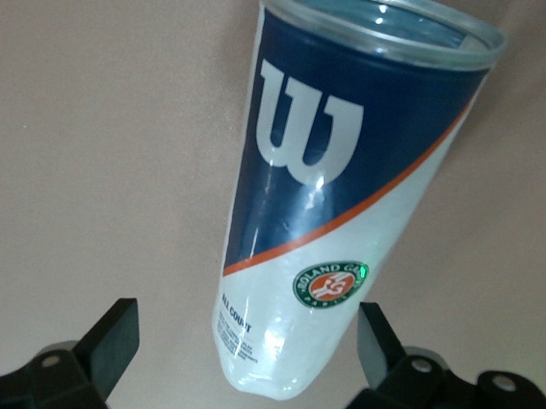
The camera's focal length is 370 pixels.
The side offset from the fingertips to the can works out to 3.3 centimeters to the right.
